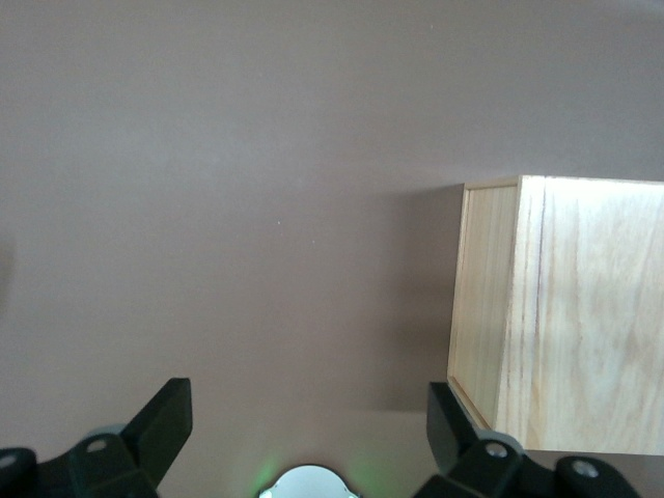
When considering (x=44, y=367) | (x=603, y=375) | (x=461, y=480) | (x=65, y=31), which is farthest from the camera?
(x=44, y=367)

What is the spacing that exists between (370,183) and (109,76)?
18.26 inches

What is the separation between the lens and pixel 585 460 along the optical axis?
99 millimetres

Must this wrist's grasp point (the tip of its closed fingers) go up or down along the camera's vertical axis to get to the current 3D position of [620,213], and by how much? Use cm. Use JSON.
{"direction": "up", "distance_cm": 11.0}

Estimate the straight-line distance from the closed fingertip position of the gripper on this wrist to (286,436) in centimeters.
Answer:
62.9

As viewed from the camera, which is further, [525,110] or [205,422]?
[205,422]

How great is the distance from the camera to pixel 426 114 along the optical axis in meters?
0.664

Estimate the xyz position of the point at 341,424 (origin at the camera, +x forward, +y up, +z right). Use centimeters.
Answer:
(72.5, -31.0, 1.2)

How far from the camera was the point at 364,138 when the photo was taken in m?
0.668

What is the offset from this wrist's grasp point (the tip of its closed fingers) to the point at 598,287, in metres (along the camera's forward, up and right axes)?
(0.318, 0.021, 0.328)

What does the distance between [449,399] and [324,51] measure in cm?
64.3

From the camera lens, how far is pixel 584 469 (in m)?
0.095

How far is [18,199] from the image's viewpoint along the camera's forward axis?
67.6 cm

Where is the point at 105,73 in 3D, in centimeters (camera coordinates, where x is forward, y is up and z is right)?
(65.3, 29.5, -37.7)

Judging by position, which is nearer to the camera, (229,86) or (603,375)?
(603,375)

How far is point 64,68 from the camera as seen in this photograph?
652mm

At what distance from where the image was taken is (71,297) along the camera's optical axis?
69.5cm

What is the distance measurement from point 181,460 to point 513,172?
0.780 meters

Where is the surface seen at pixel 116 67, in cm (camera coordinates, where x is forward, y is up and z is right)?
(65.2, 30.4, -35.8)

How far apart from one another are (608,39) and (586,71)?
0.189 feet

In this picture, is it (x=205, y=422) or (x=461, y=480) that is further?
(x=205, y=422)

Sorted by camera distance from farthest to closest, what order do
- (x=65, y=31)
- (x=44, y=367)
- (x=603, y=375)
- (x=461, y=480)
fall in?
(x=44, y=367), (x=65, y=31), (x=603, y=375), (x=461, y=480)

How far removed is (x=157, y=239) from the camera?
0.685m

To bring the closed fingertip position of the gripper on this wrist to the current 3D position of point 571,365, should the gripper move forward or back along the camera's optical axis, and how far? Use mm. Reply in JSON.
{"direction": "forward", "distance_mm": 329}

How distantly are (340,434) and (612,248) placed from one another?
52.7cm

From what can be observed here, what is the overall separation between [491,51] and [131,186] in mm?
638

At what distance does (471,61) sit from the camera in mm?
655
